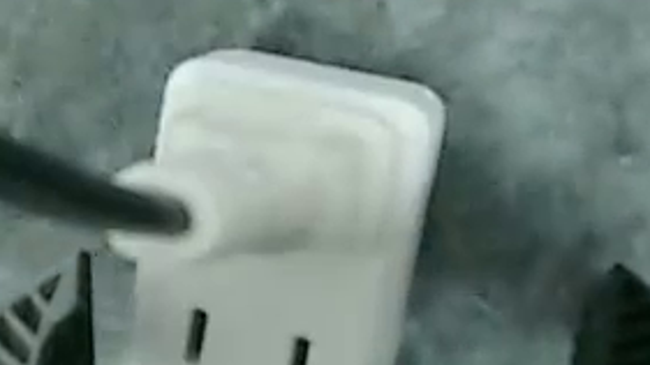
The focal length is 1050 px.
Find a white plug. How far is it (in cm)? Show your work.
Pixel: (301, 165)
Opposite edges: (137, 266), (400, 322)
Span in pixels = √((400 - 137)² + (322 - 266)²) = 269 px
Real span ≈ 2.8 cm
Depth = focal length × real span / span in pixels = 1050 × 2.8 / 269 = 10.9 cm
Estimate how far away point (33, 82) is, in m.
0.130
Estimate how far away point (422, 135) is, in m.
0.106
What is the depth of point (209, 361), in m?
0.111
